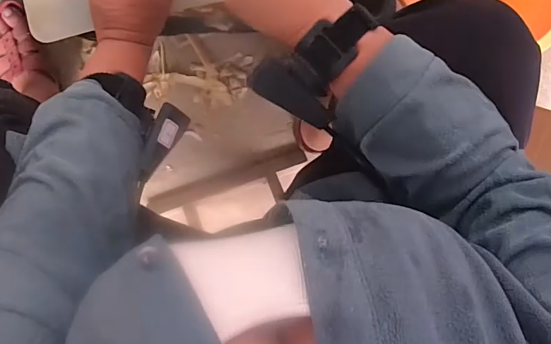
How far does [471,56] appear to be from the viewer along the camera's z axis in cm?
33.9

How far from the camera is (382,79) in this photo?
0.289 metres

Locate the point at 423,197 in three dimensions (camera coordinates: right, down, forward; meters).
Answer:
(0.111, 0.020, 0.310)

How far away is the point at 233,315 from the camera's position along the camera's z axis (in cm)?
18.3

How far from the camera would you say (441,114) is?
0.946 ft

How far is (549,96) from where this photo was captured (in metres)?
0.963

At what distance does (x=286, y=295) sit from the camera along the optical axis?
19.4cm

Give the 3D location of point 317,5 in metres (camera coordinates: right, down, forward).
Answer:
(0.031, -0.115, 0.286)

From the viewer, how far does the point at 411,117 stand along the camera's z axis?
292 mm

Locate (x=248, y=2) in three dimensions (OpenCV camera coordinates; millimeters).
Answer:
(-18, -122, 296)

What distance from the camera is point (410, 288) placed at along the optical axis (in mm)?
198

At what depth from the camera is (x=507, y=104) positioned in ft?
1.129
